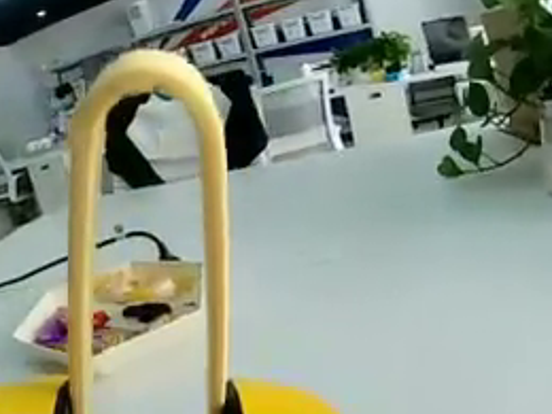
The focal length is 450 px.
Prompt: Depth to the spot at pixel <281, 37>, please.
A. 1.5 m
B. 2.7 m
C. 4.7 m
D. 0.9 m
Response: C

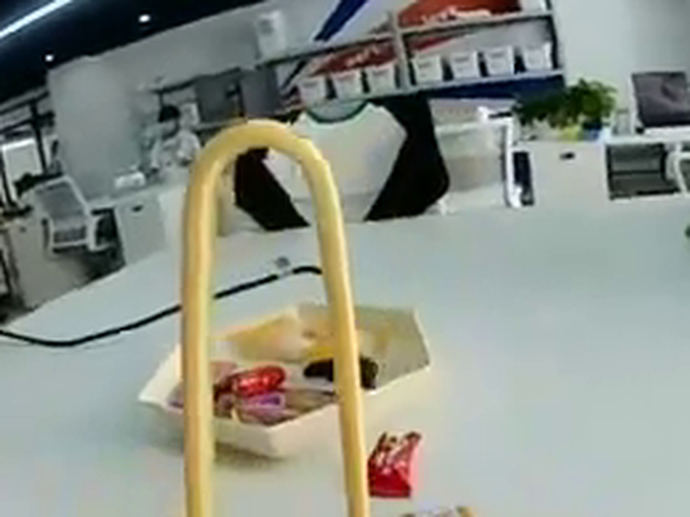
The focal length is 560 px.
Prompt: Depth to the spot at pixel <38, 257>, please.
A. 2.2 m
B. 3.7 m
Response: B

